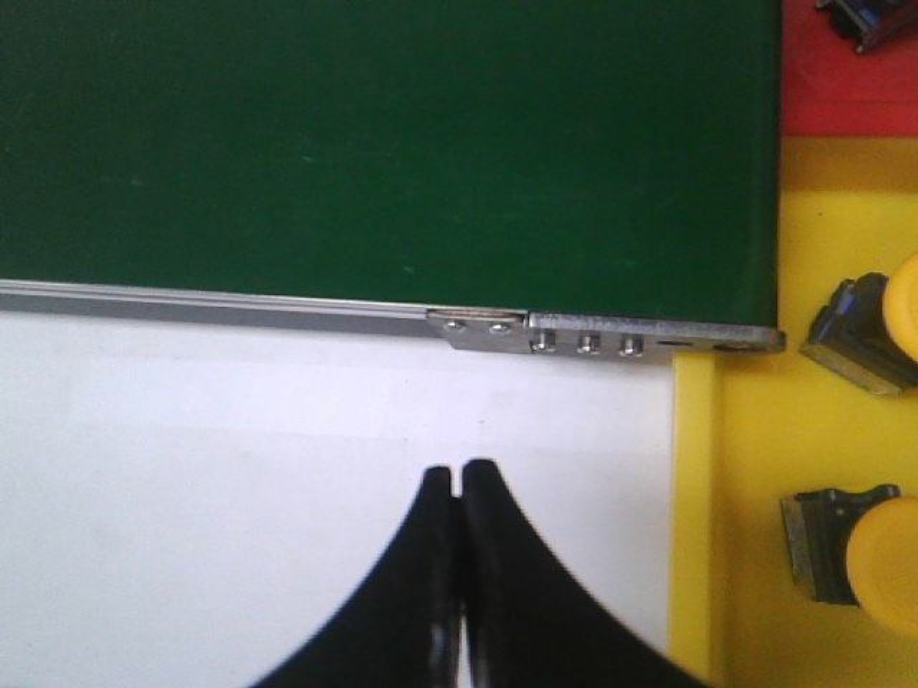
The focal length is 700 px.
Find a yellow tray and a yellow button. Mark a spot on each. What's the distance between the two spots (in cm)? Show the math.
Yellow tray: pixel (769, 426), depth ≈ 27.6 cm
Yellow button: pixel (881, 555), depth ≈ 19.8 cm
Gap in the image plane ≈ 2.5 cm
Depth gap = 27.6 − 19.8 = 7.8 cm
Straight-line distance = √(gap in the image plane² + depth gap²) = √(2.5² + 7.8²) = 8.2 cm
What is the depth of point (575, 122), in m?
0.238
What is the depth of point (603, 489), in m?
0.281
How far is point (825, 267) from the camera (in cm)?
28.4
